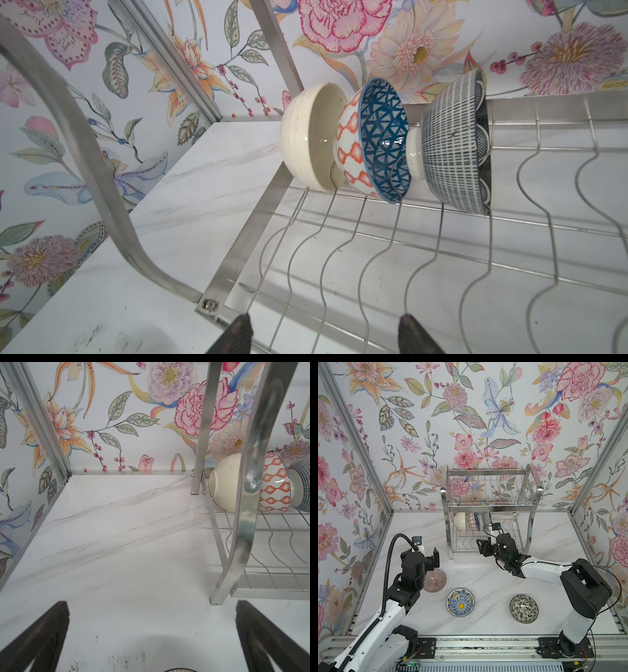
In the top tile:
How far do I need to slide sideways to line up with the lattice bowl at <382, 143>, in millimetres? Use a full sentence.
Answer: The TCP must translate sideways to align with the lattice bowl at <382, 143>, by 78 mm to the right.
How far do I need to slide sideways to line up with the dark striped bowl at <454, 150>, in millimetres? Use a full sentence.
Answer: The TCP must translate sideways to align with the dark striped bowl at <454, 150>, by 96 mm to the right.
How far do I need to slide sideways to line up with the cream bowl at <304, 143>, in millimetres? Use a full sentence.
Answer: The TCP must translate sideways to align with the cream bowl at <304, 143>, by 14 mm to the left.
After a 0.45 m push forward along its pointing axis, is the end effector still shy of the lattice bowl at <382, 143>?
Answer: no
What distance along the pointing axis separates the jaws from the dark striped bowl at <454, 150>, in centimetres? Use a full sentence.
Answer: For the fingertips to be even with the dark striped bowl at <454, 150>, the arm must advance 10 cm.
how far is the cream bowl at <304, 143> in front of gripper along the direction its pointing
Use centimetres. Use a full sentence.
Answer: The approach depth from the fingertips to the cream bowl at <304, 143> is about 16 cm.
